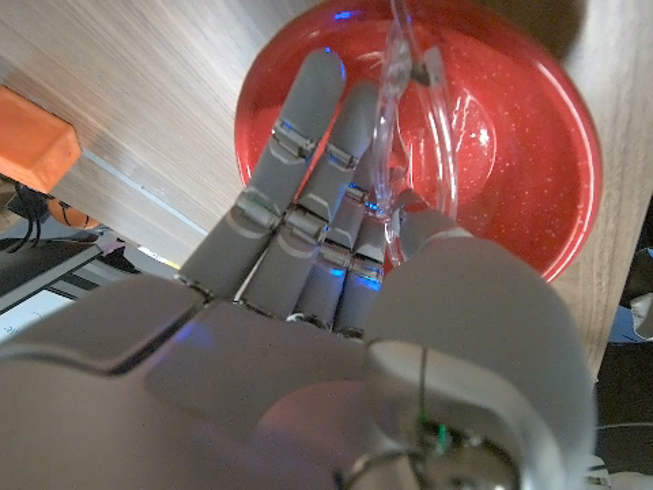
Depth to pixel <188, 248>, please. [inches] No need to be exact. Leave out the unit. Answer: 22
distance from camera to pixel <172, 125> in inches? No need to be exact. Leave out the unit. Answer: 10
Depth-wise, which is further back, pixel <34, 309> or pixel <143, 121>? Answer: pixel <34, 309>
Report the depth value at pixel <144, 124>. [inches] No need to be exact. Leave out the unit. Answer: 11
What's the depth of pixel <619, 274> in this frame in inches? No need to be exact. Leave out the unit. Answer: 8
Compute the depth of pixel <599, 274> in camera coordinates. [inches] No need to be exact. Leave out the unit. Answer: 9
